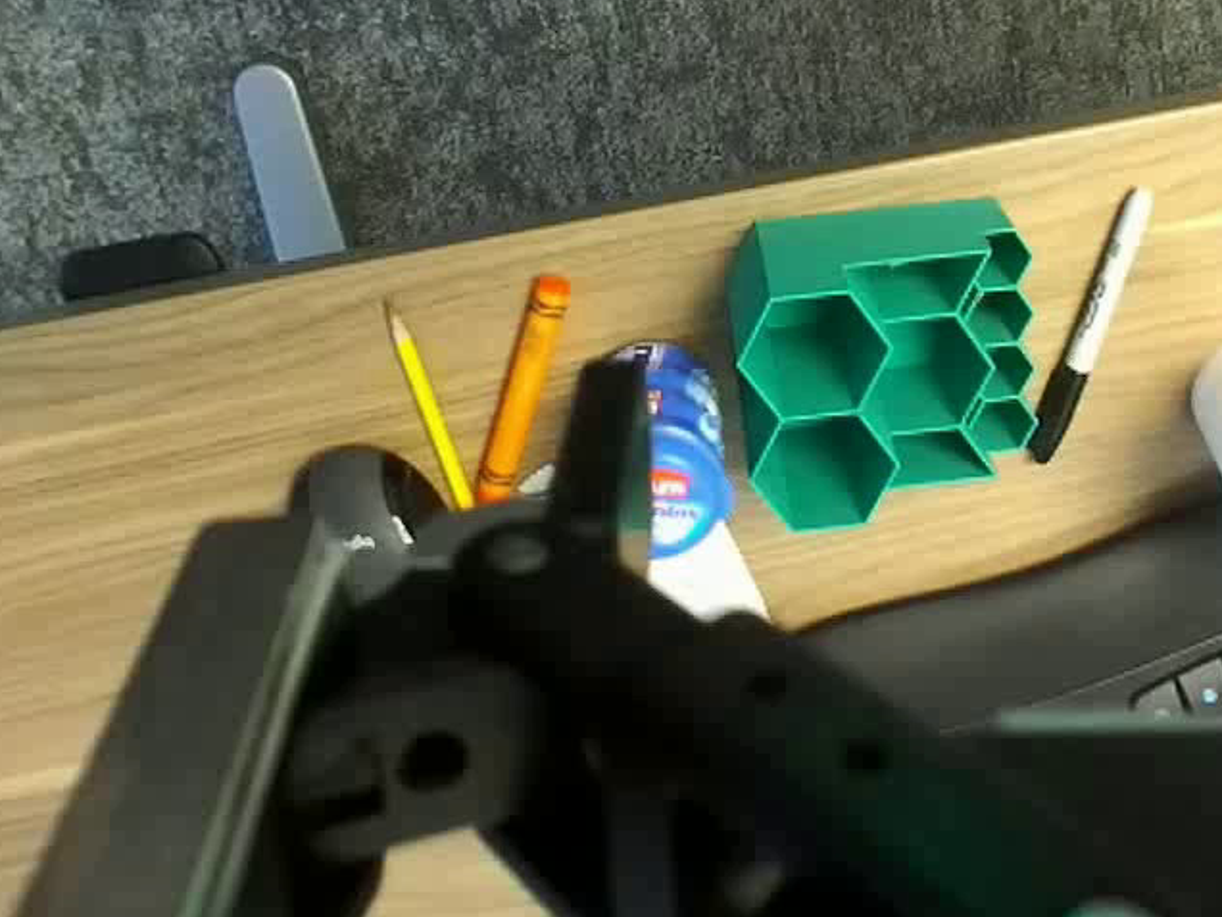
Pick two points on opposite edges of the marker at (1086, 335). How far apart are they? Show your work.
Real size ≈ 13.6 cm
Edges: (1034, 458), (1148, 191)
Size in pixels = √((1148 - 1034)² + (458 - 191)²) = 290 px
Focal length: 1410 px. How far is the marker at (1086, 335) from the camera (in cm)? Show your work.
Distance = focal length × real size / size in pixels = 1410 × 13.6 / 290 = 66.1 cm
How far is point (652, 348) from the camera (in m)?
0.626
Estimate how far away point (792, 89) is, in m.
1.375
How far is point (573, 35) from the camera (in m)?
1.332
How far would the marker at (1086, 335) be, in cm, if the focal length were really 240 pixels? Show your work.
Distance = focal length × real size / size in pixels = 240 × 13.6 / 290 = 11.3 cm
